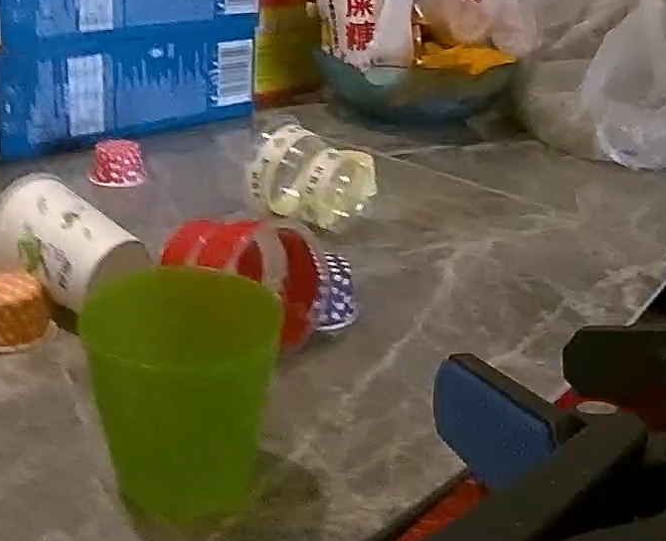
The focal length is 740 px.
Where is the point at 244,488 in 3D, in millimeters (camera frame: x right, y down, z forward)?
(-34, 90, 293)

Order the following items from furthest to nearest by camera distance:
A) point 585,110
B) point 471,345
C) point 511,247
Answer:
point 585,110 → point 511,247 → point 471,345

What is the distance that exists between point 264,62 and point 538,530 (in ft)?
2.71

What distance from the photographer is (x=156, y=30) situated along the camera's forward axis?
694 millimetres

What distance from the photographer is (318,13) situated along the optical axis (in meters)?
0.79

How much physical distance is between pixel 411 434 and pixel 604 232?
12.36 inches

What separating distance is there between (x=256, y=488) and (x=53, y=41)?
0.49 meters

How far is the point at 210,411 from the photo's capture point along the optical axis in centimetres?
24.8

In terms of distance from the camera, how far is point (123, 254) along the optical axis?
1.274 feet

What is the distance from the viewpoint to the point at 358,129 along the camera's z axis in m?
0.79

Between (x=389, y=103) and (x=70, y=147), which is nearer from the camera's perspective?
(x=70, y=147)

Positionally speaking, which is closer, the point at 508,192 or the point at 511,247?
the point at 511,247

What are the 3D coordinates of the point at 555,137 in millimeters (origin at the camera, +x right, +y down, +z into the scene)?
(241, -135, 762)

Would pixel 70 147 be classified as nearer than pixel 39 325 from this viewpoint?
No

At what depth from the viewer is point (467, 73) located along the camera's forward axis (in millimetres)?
738

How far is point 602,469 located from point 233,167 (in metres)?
0.60

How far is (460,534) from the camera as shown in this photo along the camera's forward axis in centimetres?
7.3

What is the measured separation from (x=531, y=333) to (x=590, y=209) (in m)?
0.23

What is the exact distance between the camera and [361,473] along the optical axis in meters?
0.31

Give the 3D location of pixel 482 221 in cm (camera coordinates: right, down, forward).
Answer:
(11.8, -3.6, 57.7)

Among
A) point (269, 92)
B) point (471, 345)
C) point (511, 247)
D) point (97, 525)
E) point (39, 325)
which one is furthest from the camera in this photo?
point (269, 92)

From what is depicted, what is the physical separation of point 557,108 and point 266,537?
0.61 metres

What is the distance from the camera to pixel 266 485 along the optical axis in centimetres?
30.1
